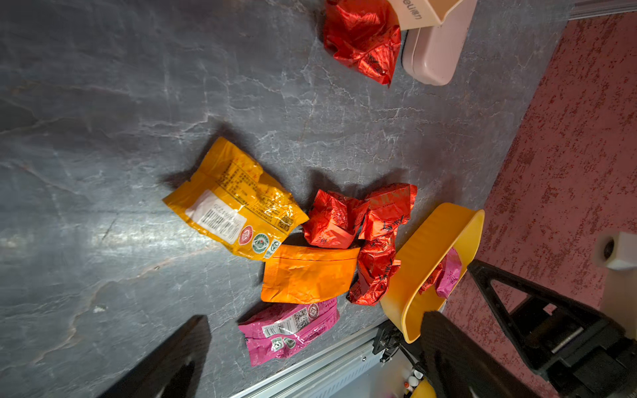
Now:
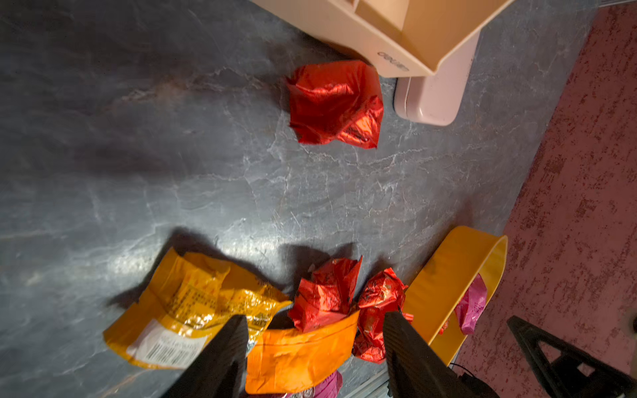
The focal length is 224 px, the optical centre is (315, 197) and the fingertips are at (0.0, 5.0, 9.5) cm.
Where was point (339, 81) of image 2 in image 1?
[370, 10]
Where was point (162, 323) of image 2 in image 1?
[215, 193]
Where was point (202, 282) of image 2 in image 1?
[247, 166]
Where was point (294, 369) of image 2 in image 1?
[305, 282]
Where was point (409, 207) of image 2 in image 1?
[406, 164]
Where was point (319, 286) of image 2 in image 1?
[333, 198]
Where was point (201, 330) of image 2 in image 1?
[244, 209]
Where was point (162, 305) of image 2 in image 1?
[214, 180]
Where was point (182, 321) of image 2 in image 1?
[231, 194]
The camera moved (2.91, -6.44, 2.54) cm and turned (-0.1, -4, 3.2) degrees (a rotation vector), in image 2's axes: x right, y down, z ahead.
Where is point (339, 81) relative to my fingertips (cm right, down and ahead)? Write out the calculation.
Same point in image 1: (370, 10)
Lens distortion: small
Without the rotation = (370, 10) rotated by (0.1, 4, -3.2) degrees = (376, 3)
Parallax in y = 3 - 81 = -78 px
Pixels from centre = 3 - 197 = -194 px
Depth = (focal length * move down - pixels from centre * move ahead) / parallax = (224 * (-6.44) - (-194) * 2.54) / (-78) = (-1442.56 - (-492.76)) / (-78) = -949.8 / (-78) = 12.2 cm
Right of the camera ≈ 1.3 cm
Down from the camera ≈ -5.9 cm
Offset = (right, down, depth) - fingertips = (1.3, -5.9, 12.2) - (0.0, 5.0, 9.5) = (1.3, -10.9, 2.7) cm
Between the fingers? no
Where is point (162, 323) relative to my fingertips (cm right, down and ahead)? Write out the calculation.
Same point in image 1: (215, 193)
Lens distortion: small
Without the rotation = (215, 193) rotated by (0.1, 4, -3.2) degrees = (233, 198)
Parallax in y = 198 - 323 = -125 px
Pixels from centre = 198 - 197 = 1 px
Depth = (focal length * move down - pixels from centre * move ahead) / parallax = (224 * (-6.44) - 1 * 2.54) / (-125) = (-1442.56 - 2.54) / (-125) = -1445.1 / (-125) = 11.6 cm
Right of the camera ≈ -8.0 cm
Down from the camera ≈ 6.2 cm
Offset = (right, down, depth) - fingertips = (-8.0, 6.2, 11.6) - (0.0, 5.0, 9.5) = (-8.0, 1.2, 2.1) cm
Between the fingers? no
